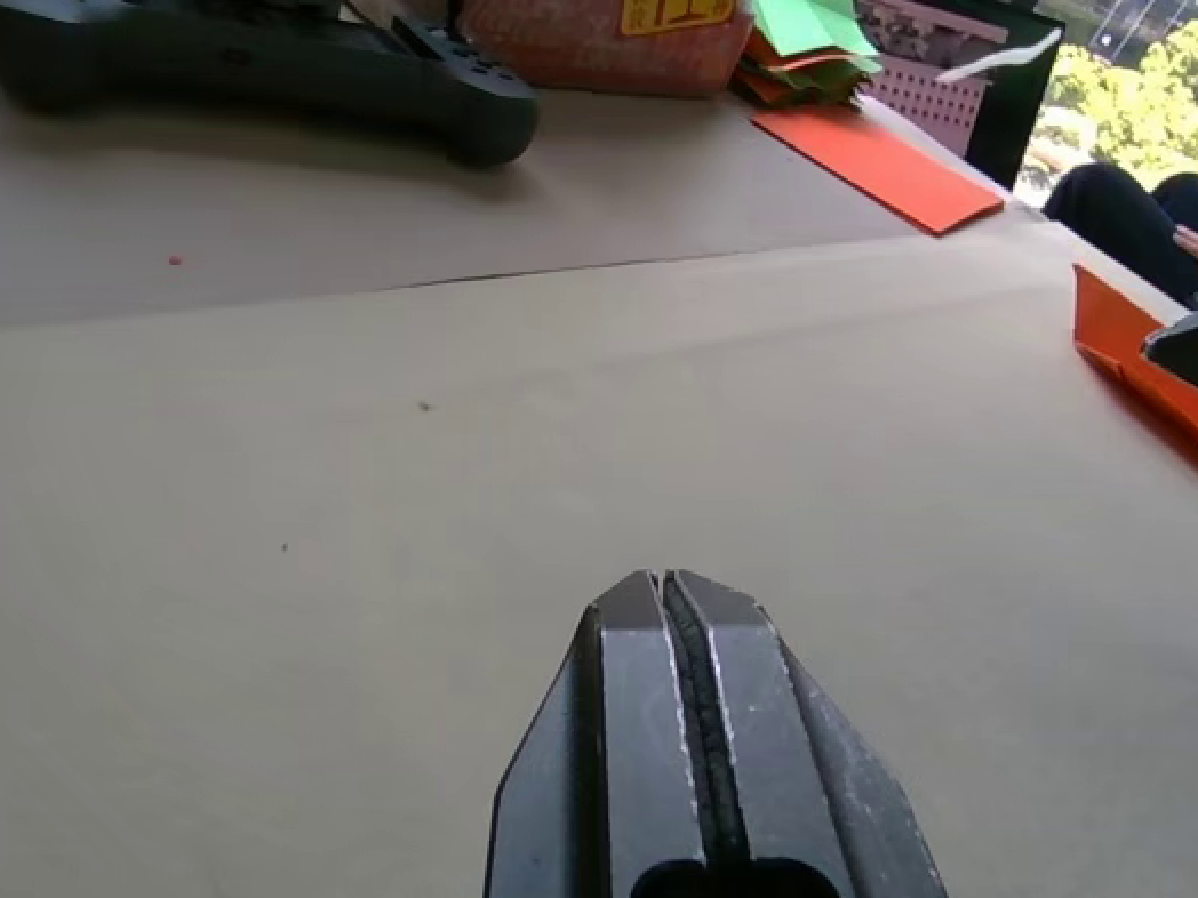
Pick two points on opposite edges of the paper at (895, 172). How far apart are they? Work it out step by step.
Physical span ≈ 14.6 cm
Opposite edges: (788, 109), (971, 218)
Span in pixels = √((971 - 788)² + (218 - 109)²) = 213 px
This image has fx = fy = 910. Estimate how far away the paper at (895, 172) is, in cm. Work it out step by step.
Distance = focal length · physical span / span in pixels = 910 · 14.6 / 213 = 62.4 cm
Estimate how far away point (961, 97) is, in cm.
100.7
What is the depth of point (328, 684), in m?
0.194
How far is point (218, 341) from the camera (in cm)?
26.3
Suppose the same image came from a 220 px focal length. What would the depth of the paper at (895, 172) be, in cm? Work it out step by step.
Distance = focal length · physical span / span in pixels = 220 · 14.6 / 213 = 15.1 cm
